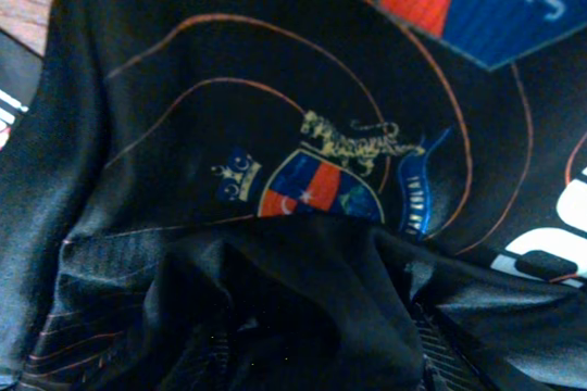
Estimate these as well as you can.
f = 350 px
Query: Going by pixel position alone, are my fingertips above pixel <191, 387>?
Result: Yes.
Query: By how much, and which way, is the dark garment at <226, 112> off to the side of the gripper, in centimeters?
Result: The lateral shift required before the jaws line up with the dark garment at <226, 112> is 1.7 centimeters to the left.
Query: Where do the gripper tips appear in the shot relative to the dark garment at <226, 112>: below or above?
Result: The gripper tips appear below the dark garment at <226, 112> in the shot.
